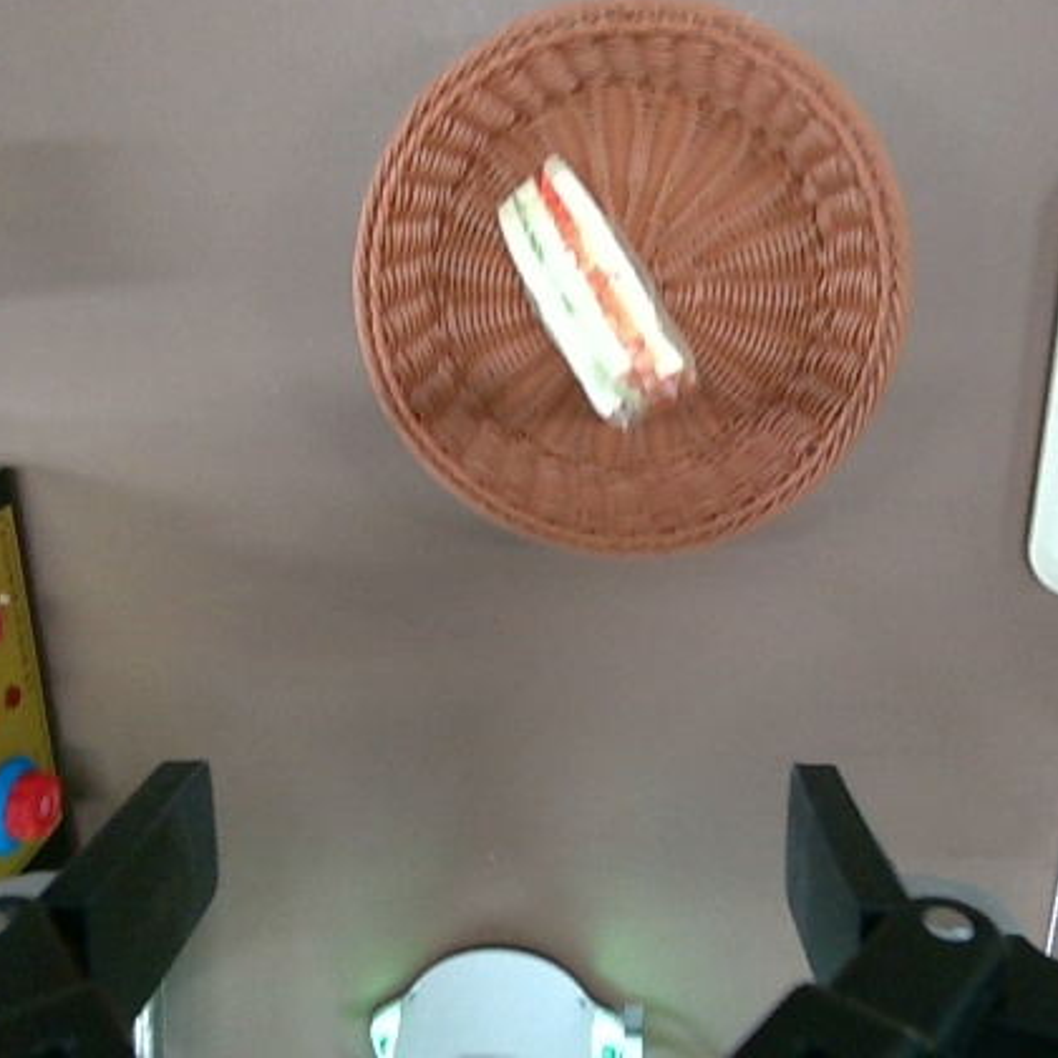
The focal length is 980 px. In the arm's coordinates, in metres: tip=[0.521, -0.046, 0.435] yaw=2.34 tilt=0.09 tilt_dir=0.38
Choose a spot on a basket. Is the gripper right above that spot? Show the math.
Basket: pixel (777, 432)
Where the gripper would land: (580, 373)
Error right in the image ≈ 0.114 m
Error up in the image ≈ -0.031 m
Image right, in the arm's axes = (cos(yaw), sin(yaw)) = (cos(2.34), sin(2.34)) = (-0.696, 0.718)
Image up, in the arm's axes = (-sin(yaw), cos(yaw)) = (-0.718, -0.696)
Move = error right * image right + error up * image up = 0.114 * (-0.696, 0.718) + (-0.031) * (-0.718, -0.696) = (-0.057, 0.103) m
Goal = tip + move = (0.521, -0.046) + (-0.057, 0.103) = (0.464, 0.057) m
Length of the move = sqrt((-0.057)^2 + 0.103^2) = 0.118 m
Lined up (within 0.02 m)? 0.118 >= 0.02, so no
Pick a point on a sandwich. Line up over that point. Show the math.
Sandwich: pixel (595, 288)
Where the gripper would land: (580, 373)
Error right in the image ≈ 0.010 m
Error up in the image ≈ 0.057 m
Image right, in the arm's axes = (cos(yaw), sin(yaw)) = (cos(2.34), sin(2.34)) = (-0.696, 0.718)
Image up, in the arm's axes = (-sin(yaw), cos(yaw)) = (-0.718, -0.696)
Move = error right * image right + error up * image up = 0.010 * (-0.696, 0.718) + 0.057 * (-0.718, -0.696) = (-0.048, -0.032) m
Goal = tip + move = (0.521, -0.046) + (-0.048, -0.032) = (0.473, -0.078) m
Length of the move = sqrt((-0.048)^2 + (-0.032)^2) = 0.058 m
Lined up already (within 0.02 m)? 0.058 >= 0.02, so no
